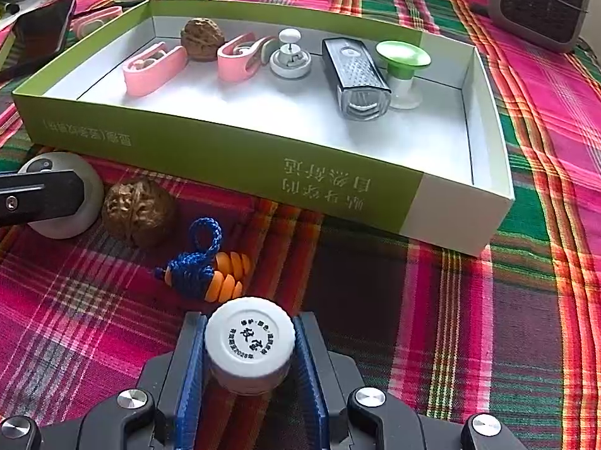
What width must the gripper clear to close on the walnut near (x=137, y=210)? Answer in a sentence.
The real-world width of the walnut near (x=137, y=210) is close to 29mm.
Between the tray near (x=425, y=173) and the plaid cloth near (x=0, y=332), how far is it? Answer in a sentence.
The direct distance between the plaid cloth near (x=0, y=332) and the tray near (x=425, y=173) works out to 170mm.
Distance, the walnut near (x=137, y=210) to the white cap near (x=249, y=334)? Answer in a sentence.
Going straight from the walnut near (x=137, y=210) to the white cap near (x=249, y=334) covers 62mm.
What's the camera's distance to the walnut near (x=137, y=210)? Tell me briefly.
The depth of the walnut near (x=137, y=210) is 137mm.
